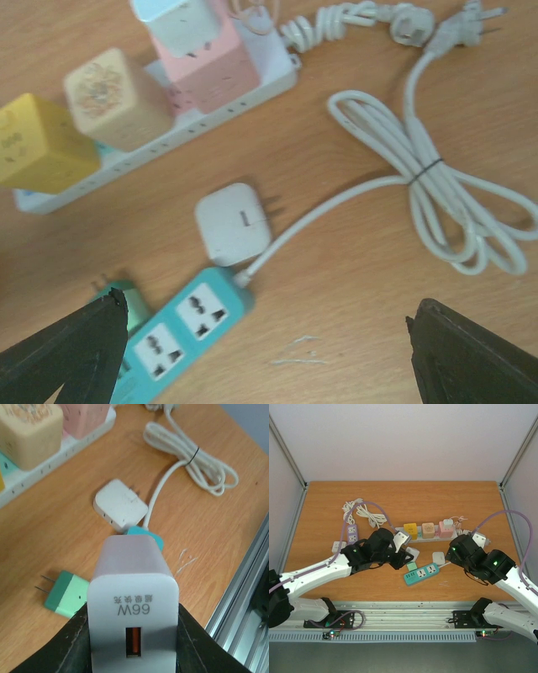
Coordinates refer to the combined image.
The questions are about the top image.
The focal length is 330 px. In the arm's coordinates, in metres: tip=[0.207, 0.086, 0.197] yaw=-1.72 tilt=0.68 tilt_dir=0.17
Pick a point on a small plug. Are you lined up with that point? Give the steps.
Small plug: at (233, 223)
Where the gripper would land if lowered vertically: (325, 280)
Gap right in the picture ≈ -0.075 m
Gap up in the picture ≈ 0.048 m
Picture right, in the arm's axes = (cos(yaw), sin(yaw)) = (cos(-1.72), sin(-1.72)) = (-0.149, -0.989)
Picture up, in the arm's axes = (-sin(yaw), cos(yaw)) = (0.989, -0.149)
Move = gap right * picture right + gap up * picture up = -0.075 * (-0.149, -0.989) + 0.048 * (0.989, -0.149) = (0.059, 0.067) m
Target = tip + move = (0.207, 0.086) + (0.059, 0.067) = (0.266, 0.153) m
Distance to move = sqrt(0.059^2 + 0.067^2) = 0.089 m
Lined up (within 0.02 m)? 0.089 >= 0.02, so no
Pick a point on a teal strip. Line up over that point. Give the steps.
Teal strip: at (181, 328)
Where the gripper would land if lowered vertically: (325, 280)
Gap right in the picture ≈ -0.114 m
Gap up in the picture ≈ -0.037 m
Picture right, in the arm's axes = (cos(yaw), sin(yaw)) = (cos(-1.72), sin(-1.72)) = (-0.149, -0.989)
Picture up, in the arm's axes = (-sin(yaw), cos(yaw)) = (0.989, -0.149)
Move = gap right * picture right + gap up * picture up = -0.114 * (-0.149, -0.989) + (-0.037) * (0.989, -0.149) = (-0.020, 0.118) m
Target = tip + move = (0.207, 0.086) + (-0.020, 0.118) = (0.187, 0.204) m
Distance to move = sqrt((-0.020)^2 + 0.118^2) = 0.120 m
Lined up already (within 0.02 m)? 0.120 >= 0.02, so no
